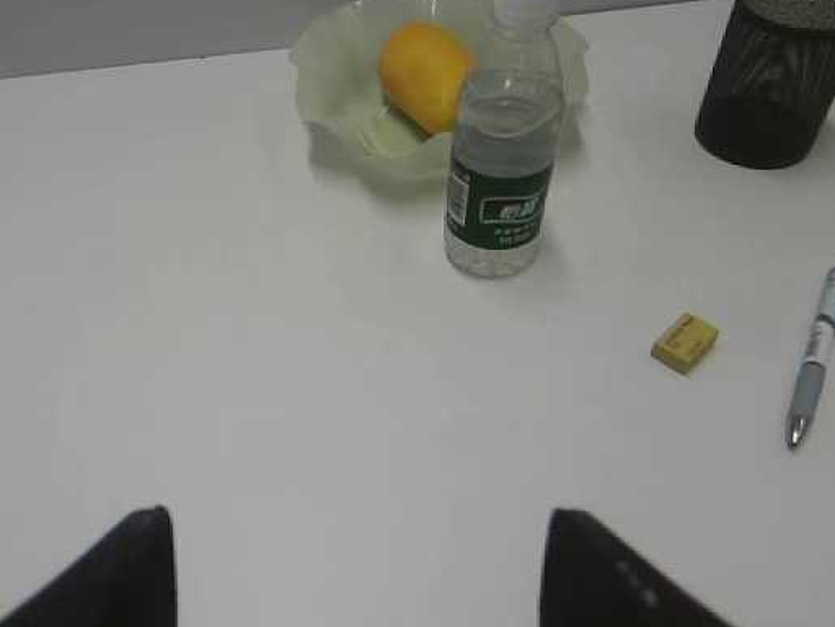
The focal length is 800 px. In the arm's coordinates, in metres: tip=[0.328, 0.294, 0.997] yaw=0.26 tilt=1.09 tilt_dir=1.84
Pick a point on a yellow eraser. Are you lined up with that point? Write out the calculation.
Yellow eraser: pixel (690, 338)
Spot straight below the gripper: below the image
Gap right in the image: about 0.184 m
Gap up in the image: about 0.248 m
Image right, in the arm's axes = (cos(yaw), sin(yaw)) = (cos(0.26), sin(0.26)) = (0.966, 0.257)
Image up, in the arm's axes = (-sin(yaw), cos(yaw)) = (-0.257, 0.966)
Move = gap right * image right + gap up * image up = 0.184 * (0.966, 0.257) + 0.248 * (-0.257, 0.966) = (0.114, 0.287) m
Target = tip + move = (0.328, 0.294) + (0.114, 0.287) = (0.442, 0.581) m
Distance to move = sqrt(0.114^2 + 0.287^2) = 0.309 m
Lined up (within 0.02 m)? 0.309 >= 0.02, so no
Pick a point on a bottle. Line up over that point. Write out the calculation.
Bottle: pixel (509, 110)
Spot straight below the gripper: below the image
Gap right in the image: about 0.080 m
Gap up in the image: about 0.317 m
Image right, in the arm's axes = (cos(yaw), sin(yaw)) = (cos(0.26), sin(0.26)) = (0.966, 0.257)
Image up, in the arm's axes = (-sin(yaw), cos(yaw)) = (-0.257, 0.966)
Move = gap right * image right + gap up * image up = 0.080 * (0.966, 0.257) + 0.317 * (-0.257, 0.966) = (-0.004, 0.327) m
Target = tip + move = (0.328, 0.294) + (-0.004, 0.327) = (0.324, 0.621) m
Distance to move = sqrt((-0.004)^2 + 0.327^2) = 0.327 m
Lined up to begin with (within 0.02 m)? 0.327 >= 0.02, so no
